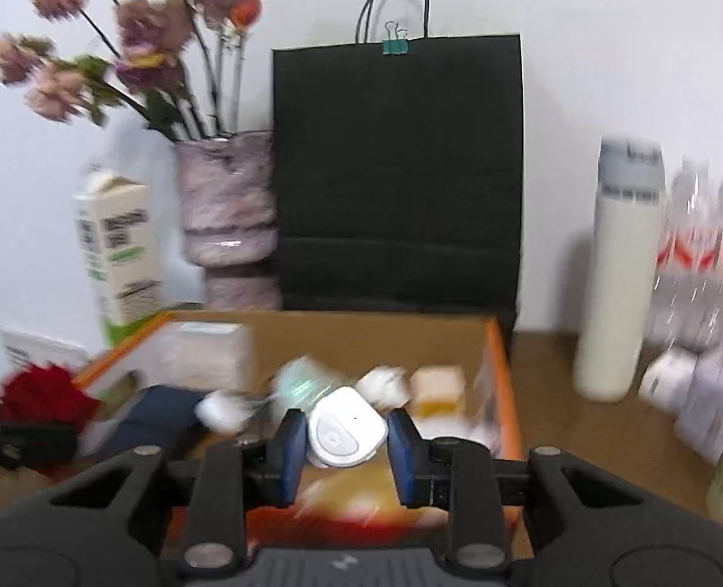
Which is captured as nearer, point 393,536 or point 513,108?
point 393,536

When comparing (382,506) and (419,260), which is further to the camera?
(419,260)

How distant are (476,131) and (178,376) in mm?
359

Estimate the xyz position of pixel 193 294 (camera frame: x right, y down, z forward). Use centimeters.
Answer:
(-26.3, 0.0, 69.2)

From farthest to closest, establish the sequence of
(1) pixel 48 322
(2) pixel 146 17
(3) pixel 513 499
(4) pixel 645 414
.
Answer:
(1) pixel 48 322, (4) pixel 645 414, (2) pixel 146 17, (3) pixel 513 499

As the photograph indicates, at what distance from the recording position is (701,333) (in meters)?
0.42

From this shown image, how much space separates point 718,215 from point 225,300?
23.09 inches

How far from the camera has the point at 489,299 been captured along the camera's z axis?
0.43 m

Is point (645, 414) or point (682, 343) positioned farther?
point (682, 343)

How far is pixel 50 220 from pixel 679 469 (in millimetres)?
1025

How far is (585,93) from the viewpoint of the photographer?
0.43 m

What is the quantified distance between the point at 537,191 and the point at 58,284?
888mm

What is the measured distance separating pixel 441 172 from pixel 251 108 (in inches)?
10.94

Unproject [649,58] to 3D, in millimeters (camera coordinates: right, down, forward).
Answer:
(316, -260, 386)

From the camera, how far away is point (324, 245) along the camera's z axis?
470 millimetres

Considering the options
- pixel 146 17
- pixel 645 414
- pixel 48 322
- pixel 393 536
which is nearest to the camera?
pixel 393 536

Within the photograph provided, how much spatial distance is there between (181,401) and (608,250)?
1.257 feet

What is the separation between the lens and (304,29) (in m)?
0.48

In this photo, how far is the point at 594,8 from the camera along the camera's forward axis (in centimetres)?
38.5

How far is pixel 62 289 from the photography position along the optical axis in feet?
2.66

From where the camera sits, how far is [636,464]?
0.991ft

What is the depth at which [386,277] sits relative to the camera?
0.46 meters

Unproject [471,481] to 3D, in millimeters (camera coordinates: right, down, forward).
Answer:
(20, 34, 78)
